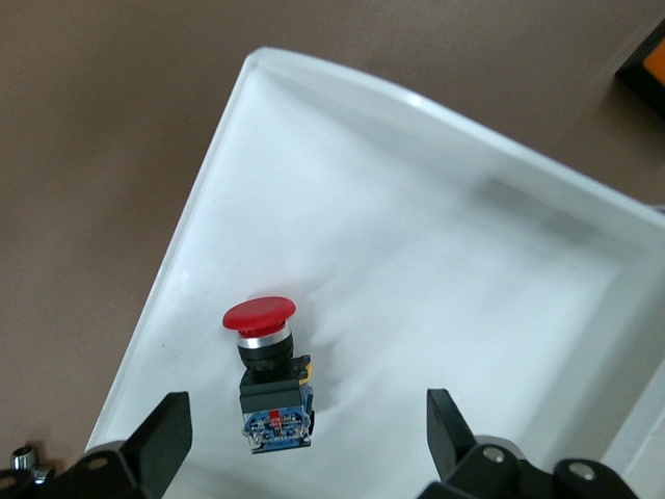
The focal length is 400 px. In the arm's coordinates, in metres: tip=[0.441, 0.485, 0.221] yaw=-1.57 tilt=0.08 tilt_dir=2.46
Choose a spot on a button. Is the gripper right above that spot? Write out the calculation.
Button: pixel (266, 366)
Spot straight below the gripper: (321, 329)
Error right in the image ≈ -0.027 m
Error up in the image ≈ -0.009 m
Image right, in the arm's axes = (cos(yaw), sin(yaw)) = (cos(-1.57), sin(-1.57)) = (0.001, -1.000)
Image up, in the arm's axes = (-sin(yaw), cos(yaw)) = (1.000, 0.001)
Move = error right · image right + error up · image up = -0.027 · (0.001, -1.000) + (-0.009) · (1.000, 0.001) = (-0.009, 0.027) m
Target = tip + move = (0.441, 0.485) + (-0.009, 0.027) = (0.432, 0.512) m
Distance to move = √((-0.009)² + 0.027²) = 0.028 m
Lined up (within 0.02 m)? 0.028 ≥ 0.02, so no
